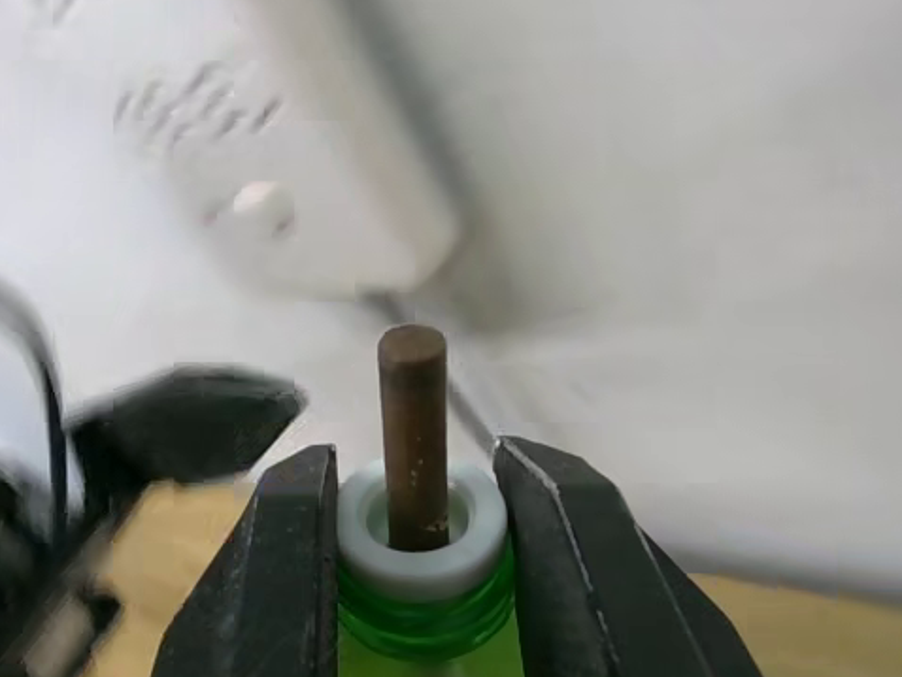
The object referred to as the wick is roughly 2.6 cm long.
